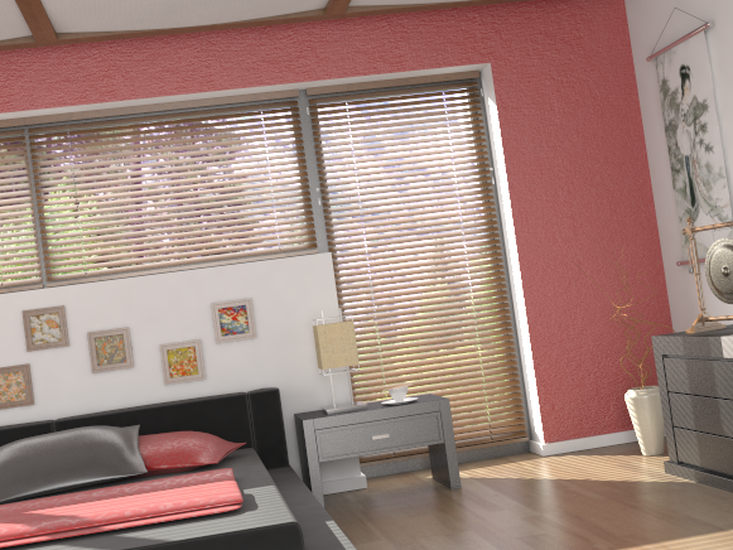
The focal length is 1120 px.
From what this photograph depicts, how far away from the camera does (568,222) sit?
5991mm

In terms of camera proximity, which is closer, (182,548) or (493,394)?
(182,548)

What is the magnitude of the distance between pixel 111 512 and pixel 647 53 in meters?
3.79

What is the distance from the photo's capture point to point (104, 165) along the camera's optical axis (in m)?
5.84

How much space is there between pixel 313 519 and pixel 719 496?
159cm

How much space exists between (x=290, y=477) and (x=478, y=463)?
51.2 inches

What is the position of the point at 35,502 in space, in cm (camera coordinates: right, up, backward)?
(-123, -85, -416)

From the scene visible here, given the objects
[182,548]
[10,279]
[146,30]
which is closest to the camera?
[182,548]

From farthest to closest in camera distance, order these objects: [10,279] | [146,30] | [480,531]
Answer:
[10,279] → [146,30] → [480,531]

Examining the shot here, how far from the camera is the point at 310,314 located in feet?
18.5

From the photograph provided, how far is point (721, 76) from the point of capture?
519 cm

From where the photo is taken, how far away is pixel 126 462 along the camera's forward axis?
469cm

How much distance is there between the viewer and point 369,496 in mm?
5380

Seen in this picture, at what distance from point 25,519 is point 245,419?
5.78ft

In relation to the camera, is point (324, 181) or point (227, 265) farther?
point (324, 181)

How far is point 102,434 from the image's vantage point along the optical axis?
479 centimetres

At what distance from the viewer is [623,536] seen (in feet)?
12.8

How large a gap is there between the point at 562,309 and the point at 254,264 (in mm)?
1658

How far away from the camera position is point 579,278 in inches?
236

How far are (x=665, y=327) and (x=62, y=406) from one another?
10.4 feet

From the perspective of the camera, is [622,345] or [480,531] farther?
[622,345]

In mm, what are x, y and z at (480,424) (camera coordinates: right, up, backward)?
(612, -806, -6061)

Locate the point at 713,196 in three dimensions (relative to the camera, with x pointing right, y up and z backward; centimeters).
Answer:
(166, 38, -538)
